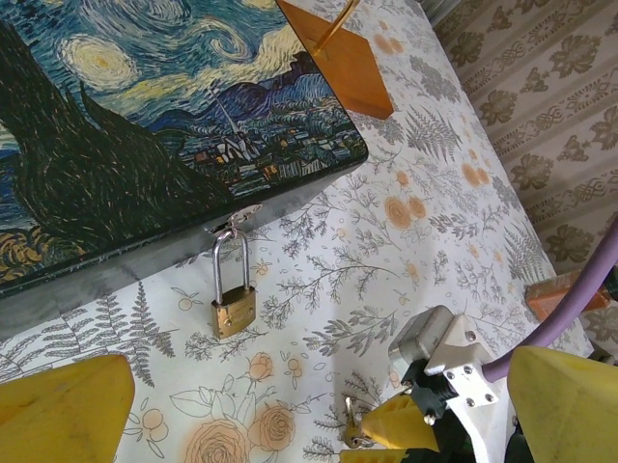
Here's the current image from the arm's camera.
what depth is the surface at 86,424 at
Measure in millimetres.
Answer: 78
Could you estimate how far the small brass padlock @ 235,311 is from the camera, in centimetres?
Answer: 23.5
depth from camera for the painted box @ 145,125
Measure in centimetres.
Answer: 17.6
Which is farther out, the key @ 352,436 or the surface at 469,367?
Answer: key @ 352,436
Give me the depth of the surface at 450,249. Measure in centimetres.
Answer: 44.8
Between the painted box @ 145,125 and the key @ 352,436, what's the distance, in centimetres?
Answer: 24.3
